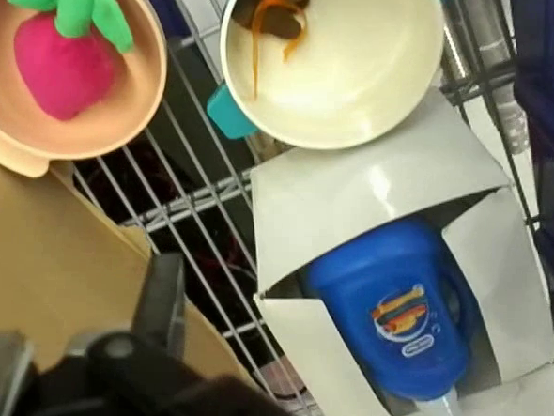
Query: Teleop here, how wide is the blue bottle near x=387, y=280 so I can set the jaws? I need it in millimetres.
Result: ~71 millimetres
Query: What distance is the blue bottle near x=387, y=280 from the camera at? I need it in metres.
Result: ~0.354 metres
